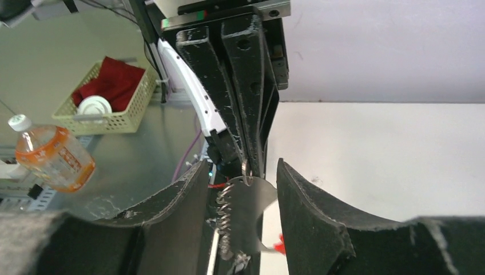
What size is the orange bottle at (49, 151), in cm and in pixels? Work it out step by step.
Real size ≈ 19.5 cm
Opposite edges: (9, 120), (87, 180)
Size in pixels = √((87 − 9)² + (180 − 120)²) = 98 px
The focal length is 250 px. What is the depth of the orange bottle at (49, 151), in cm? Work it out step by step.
Depth = focal length × real size / size in pixels = 250 × 19.5 / 98 = 49.7 cm
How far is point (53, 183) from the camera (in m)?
0.538
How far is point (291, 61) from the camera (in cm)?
70.4
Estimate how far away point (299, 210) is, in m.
0.086
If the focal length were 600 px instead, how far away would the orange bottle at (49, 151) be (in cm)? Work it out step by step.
Depth = focal length × real size / size in pixels = 600 × 19.5 / 98 = 119.4 cm
